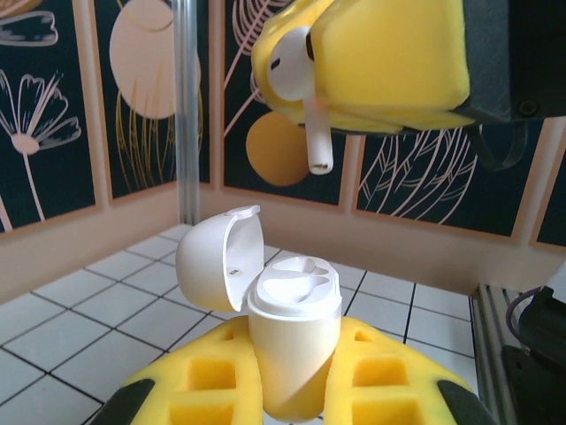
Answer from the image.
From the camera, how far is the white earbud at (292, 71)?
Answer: About 3.0 inches.
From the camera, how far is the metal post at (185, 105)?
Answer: About 34.3 inches.
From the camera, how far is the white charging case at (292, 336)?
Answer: About 2.8 inches.
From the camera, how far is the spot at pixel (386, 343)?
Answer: About 3.0 inches.
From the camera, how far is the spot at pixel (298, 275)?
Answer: About 3.3 inches.
